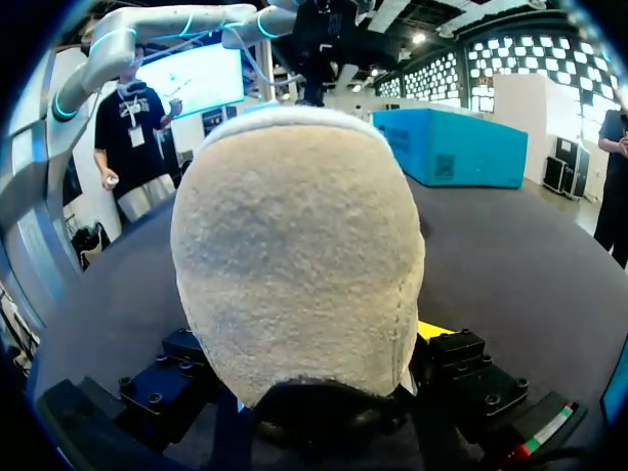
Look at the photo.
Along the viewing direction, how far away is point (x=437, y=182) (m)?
about 0.335 meters
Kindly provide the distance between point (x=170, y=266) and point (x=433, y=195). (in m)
about 0.387 meters
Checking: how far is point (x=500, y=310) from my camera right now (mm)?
about 109 millimeters
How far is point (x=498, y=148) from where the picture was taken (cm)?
about 28.9 centimeters
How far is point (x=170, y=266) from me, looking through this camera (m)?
about 0.210 meters
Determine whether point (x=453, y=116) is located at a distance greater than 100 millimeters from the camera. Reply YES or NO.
YES
